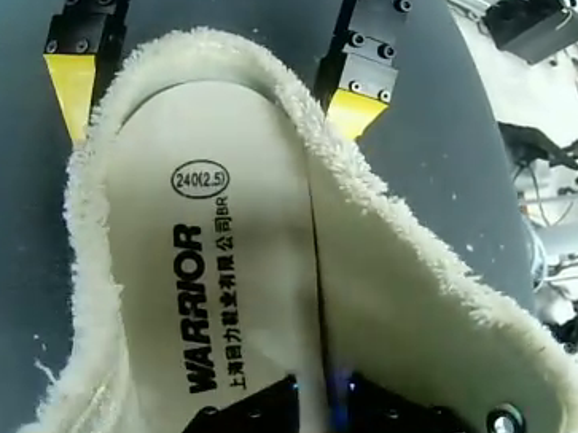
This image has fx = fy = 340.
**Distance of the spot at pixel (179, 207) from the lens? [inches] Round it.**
Roughly 4 in.

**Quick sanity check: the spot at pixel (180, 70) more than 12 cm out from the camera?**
no

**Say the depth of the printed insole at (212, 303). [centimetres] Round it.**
That's 9 cm.

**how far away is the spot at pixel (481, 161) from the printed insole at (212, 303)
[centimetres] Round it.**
I'd say 19 cm.

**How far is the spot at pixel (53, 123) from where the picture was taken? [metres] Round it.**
0.11 m or so.

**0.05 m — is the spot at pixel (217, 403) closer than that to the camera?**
no

